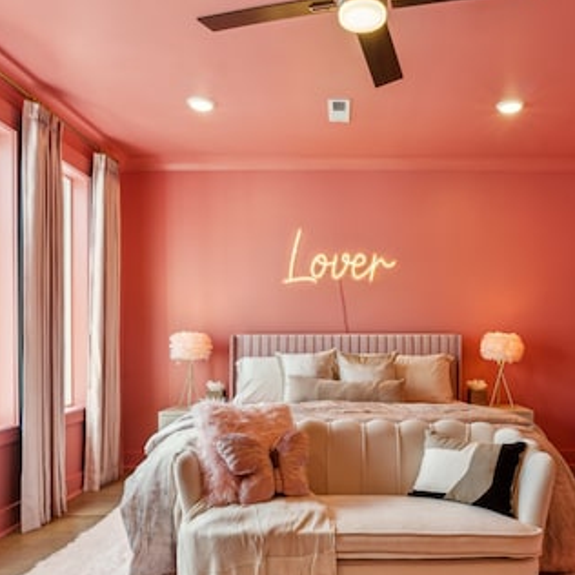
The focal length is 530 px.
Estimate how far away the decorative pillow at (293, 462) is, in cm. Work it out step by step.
Edge pixels: (293, 429), (294, 497)
Physical span ≈ 32.4 cm
Span in pixels = √((294 − 293)² + (497 − 429)²) = 68 px
Depth = focal length × physical span ÷ span in pixels = 530 × 32.4 ÷ 68 = 252.5 cm
